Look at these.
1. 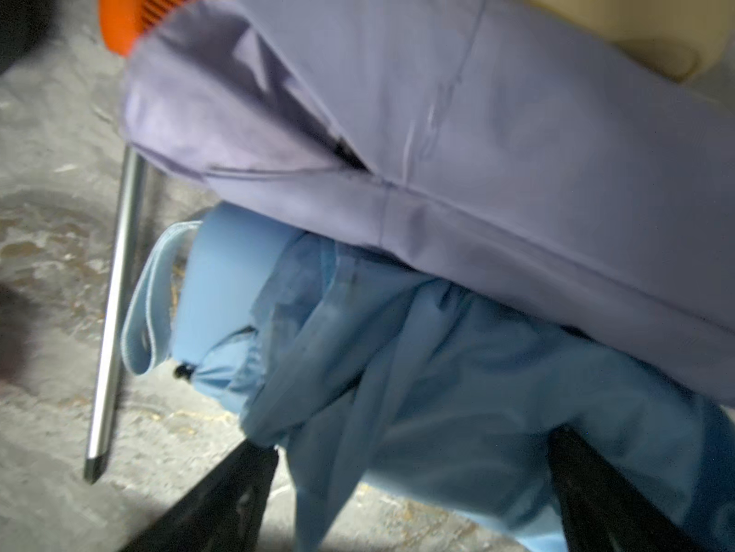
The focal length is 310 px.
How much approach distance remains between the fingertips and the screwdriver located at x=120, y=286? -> 1.2 inches
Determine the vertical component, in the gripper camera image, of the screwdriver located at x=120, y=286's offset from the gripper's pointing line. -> 1.4 inches up
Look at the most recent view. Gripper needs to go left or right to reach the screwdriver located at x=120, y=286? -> left
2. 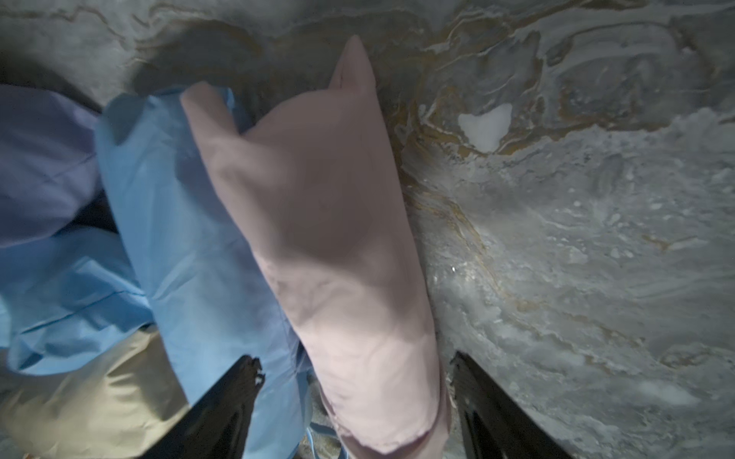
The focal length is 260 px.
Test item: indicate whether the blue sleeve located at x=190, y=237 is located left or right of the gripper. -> left
